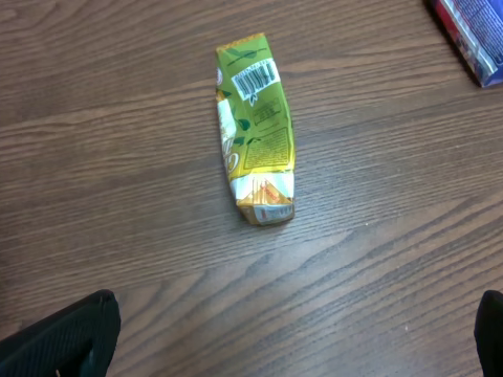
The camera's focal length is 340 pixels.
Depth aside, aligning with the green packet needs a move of 26 mm to the left and 15 mm up.
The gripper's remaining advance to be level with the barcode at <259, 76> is 179 mm.
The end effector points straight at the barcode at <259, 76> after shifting 22 mm to the left and 38 mm up.
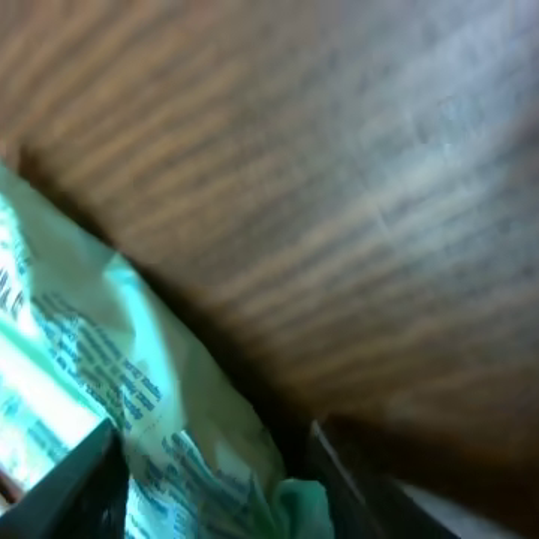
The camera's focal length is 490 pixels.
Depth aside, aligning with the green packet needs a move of 30 mm to the left and 14 mm up.
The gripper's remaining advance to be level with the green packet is 11 mm.
